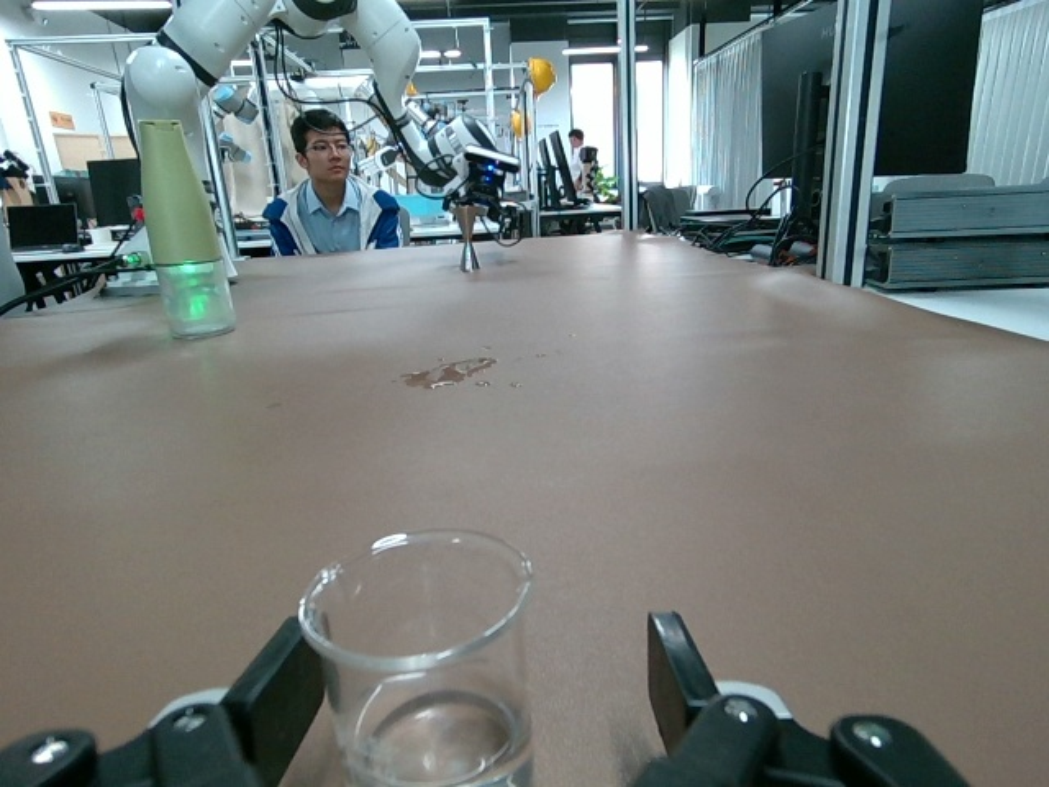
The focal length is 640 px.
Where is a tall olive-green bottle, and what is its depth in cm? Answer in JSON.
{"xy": [177, 197], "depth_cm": 67.7}
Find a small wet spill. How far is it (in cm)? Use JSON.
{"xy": [446, 373], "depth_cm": 52.7}
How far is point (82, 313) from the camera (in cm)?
96.3
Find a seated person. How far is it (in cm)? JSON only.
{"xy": [336, 191], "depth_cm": 216.9}
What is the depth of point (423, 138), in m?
1.169
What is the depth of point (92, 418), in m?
0.462
